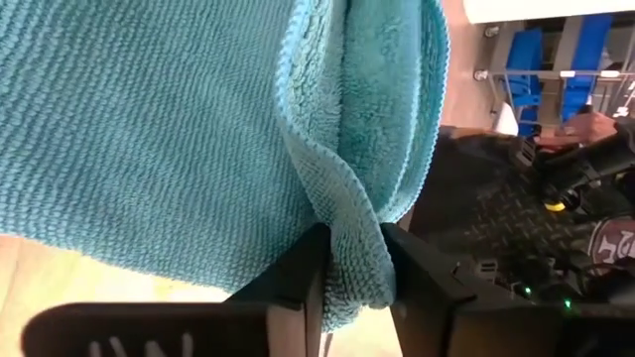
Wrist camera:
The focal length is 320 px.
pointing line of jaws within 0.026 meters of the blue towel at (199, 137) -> Nope
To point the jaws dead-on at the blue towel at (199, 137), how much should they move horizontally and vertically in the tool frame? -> Left: 0.052 meters, up: 0.032 meters
